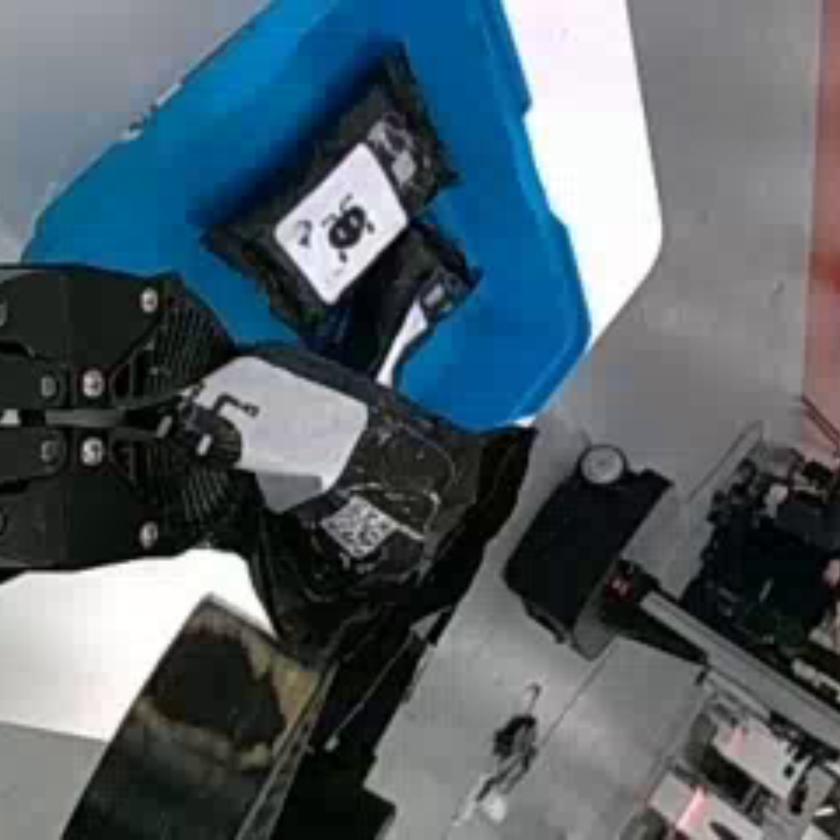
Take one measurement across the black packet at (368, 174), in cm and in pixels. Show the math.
Real span ~ 12.4 cm
Edge pixels: (260, 283), (428, 115)
Apparent span = sqrt((428 - 260)**2 + (283 - 115)**2) = 238 px
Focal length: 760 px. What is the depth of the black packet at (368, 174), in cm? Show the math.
Distance from the camera = focal length * real span / apparent span = 760 * 12.4 / 238 = 39.6 cm
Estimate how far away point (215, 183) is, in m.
0.359
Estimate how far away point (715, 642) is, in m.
2.222
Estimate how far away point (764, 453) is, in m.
4.382
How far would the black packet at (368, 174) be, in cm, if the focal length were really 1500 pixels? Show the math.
Distance from the camera = focal length * real span / apparent span = 1500 * 12.4 / 238 = 78.2 cm
